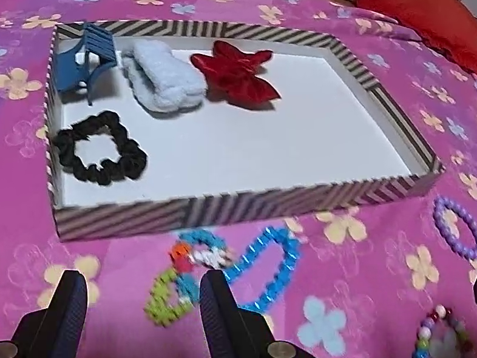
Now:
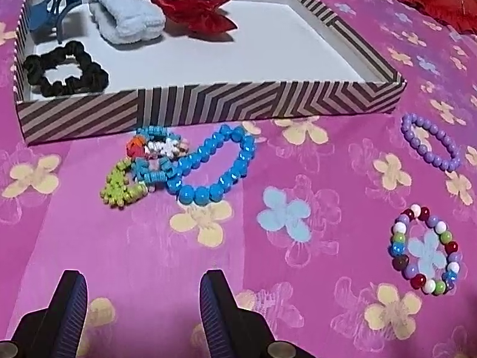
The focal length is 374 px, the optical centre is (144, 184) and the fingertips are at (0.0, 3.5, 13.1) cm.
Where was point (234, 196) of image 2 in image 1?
[276, 310]
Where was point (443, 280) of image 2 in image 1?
out of view
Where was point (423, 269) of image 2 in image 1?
out of view
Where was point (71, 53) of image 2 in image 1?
[105, 124]
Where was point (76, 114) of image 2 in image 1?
[119, 219]
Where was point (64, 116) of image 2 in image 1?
[106, 219]
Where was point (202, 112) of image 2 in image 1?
[248, 213]
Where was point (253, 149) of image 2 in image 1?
[296, 254]
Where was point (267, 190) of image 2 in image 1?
[307, 301]
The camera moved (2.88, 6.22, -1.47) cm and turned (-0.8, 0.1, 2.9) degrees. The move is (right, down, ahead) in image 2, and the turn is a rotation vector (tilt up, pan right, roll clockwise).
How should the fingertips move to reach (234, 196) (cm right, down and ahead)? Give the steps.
Match in image 1: (276, 310)
Lens distortion: too large to triangulate
Depth ≈ 22.6 cm
Right of the camera = (x − centre x) × depth ÷ focal length = (234 − 144) × 22.6 ÷ 374 = 5.4 cm
Down from the camera = (y − centre y) × depth ÷ focal length = (196 − 184) × 22.6 ÷ 374 = 0.7 cm
Offset = (right, down, depth) − fingertips = (5.4, 0.7, 22.6) − (0.0, 3.5, 13.1) = (5.4, -2.8, 9.5) cm
Is that point where the fingertips would close? no
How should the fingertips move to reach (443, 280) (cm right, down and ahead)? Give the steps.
Match in image 1: out of view, so can't triangulate
Depth ≈ 18.4 cm
Right of the camera ≈ 19.9 cm
Down from the camera ≈ 6.4 cm
Offset = (right, down, depth) − fingertips = (19.9, 6.4, 18.4) − (0.0, 3.5, 13.1) = (19.9, 2.9, 5.3) cm
Is that point where the fingertips would close? no
